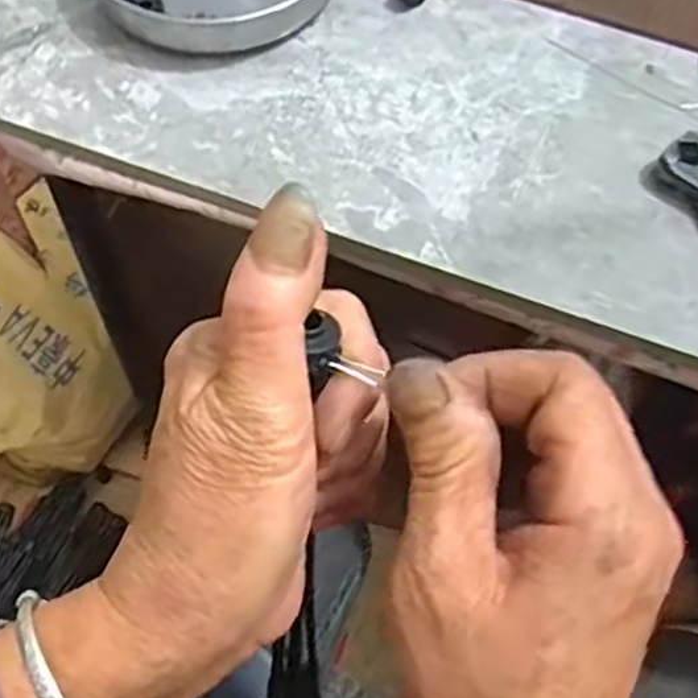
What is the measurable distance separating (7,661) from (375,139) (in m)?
0.285

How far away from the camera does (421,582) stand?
0.203m

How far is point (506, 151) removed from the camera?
0.412 metres

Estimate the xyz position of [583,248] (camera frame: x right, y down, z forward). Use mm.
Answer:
(101, -43, 391)

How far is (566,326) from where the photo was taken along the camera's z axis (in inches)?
15.19

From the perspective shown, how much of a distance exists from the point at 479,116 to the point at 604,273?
0.323ft

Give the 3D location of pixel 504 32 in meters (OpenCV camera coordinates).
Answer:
(0.076, -0.159, 0.447)

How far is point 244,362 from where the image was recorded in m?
0.209

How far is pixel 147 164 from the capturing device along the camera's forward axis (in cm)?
40.1

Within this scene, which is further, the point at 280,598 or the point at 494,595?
the point at 280,598

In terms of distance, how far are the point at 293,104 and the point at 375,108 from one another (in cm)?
3.9

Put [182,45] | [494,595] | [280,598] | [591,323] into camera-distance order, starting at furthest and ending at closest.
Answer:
[182,45] → [591,323] → [280,598] → [494,595]

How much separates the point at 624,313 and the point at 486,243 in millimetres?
64

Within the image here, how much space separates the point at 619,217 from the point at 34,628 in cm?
30.1

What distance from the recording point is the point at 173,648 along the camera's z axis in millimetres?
213

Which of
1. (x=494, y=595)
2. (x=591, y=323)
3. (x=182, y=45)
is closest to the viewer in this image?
(x=494, y=595)

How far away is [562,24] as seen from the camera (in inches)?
17.74

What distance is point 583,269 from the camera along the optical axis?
38.6 centimetres

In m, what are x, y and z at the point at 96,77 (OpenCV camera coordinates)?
(-0.127, -0.137, 0.421)

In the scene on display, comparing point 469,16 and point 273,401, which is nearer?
point 273,401

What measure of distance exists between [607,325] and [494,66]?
14.6cm

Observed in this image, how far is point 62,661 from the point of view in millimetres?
216

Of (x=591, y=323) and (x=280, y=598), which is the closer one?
(x=280, y=598)
